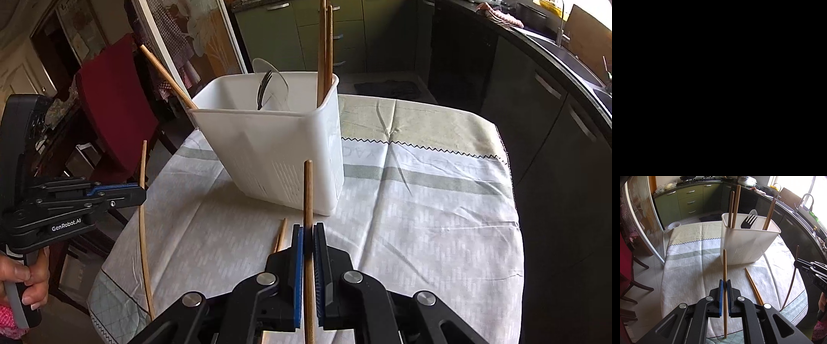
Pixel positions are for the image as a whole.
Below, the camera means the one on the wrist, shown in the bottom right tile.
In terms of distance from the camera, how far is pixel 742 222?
7.75 inches

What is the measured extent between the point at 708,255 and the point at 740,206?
1214mm

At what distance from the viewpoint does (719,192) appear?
4.224 ft

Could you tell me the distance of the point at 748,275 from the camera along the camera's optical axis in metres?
0.271

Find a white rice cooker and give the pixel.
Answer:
(747, 181)

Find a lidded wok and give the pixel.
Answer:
[687, 176]

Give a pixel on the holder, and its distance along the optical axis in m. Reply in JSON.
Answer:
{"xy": [743, 248], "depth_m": 0.206}

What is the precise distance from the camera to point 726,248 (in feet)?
0.650

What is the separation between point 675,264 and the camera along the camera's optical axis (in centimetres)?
26.7

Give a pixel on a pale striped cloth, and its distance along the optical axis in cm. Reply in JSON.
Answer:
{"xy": [686, 267], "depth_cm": 26.6}

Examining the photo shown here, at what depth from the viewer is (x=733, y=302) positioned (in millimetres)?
75

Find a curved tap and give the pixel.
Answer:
(800, 203)

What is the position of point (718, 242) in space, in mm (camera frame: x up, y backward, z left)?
(70, -336, 20)

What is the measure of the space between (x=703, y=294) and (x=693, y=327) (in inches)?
7.71

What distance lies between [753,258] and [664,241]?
4.933 ft

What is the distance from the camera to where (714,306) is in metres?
0.072

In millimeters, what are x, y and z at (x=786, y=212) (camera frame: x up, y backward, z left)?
(488, -583, -640)

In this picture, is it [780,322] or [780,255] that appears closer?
[780,322]

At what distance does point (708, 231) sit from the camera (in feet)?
1.197

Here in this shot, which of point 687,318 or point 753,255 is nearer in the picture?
point 687,318

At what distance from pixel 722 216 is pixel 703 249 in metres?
0.170

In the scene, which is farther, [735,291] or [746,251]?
[746,251]
